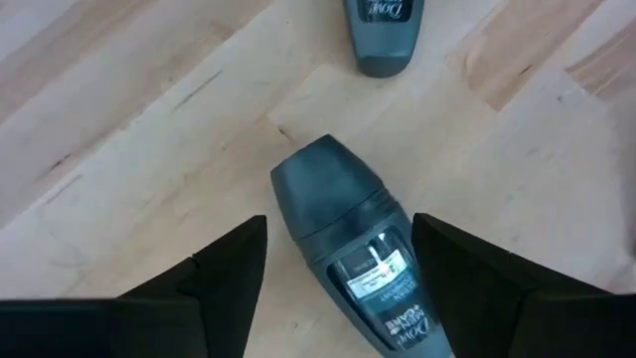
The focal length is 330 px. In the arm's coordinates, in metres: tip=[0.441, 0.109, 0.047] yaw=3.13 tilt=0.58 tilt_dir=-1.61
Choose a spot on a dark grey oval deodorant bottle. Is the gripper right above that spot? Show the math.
Dark grey oval deodorant bottle: at (385, 20)
Spot straight below the gripper: (343, 233)
Offset right in the picture: about 0.023 m
Offset up in the picture: about 0.101 m
Picture right, in the arm's axes = (cos(yaw), sin(yaw)) = (cos(3.13), sin(3.13)) = (-1.000, 0.012)
Picture up, in the arm's axes = (-sin(yaw), cos(yaw)) = (-0.012, -1.000)
Move = offset right * picture right + offset up * picture up = 0.023 * (-1.000, 0.012) + 0.101 * (-0.012, -1.000) = (-0.024, -0.101) m
Goal = tip + move = (0.441, 0.109) + (-0.024, -0.101) = (0.417, 0.008) m
Distance to move = sqrt((-0.024)^2 + (-0.101)^2) = 0.104 m
Lined up (within 0.02 m)? 0.104 >= 0.02, so no
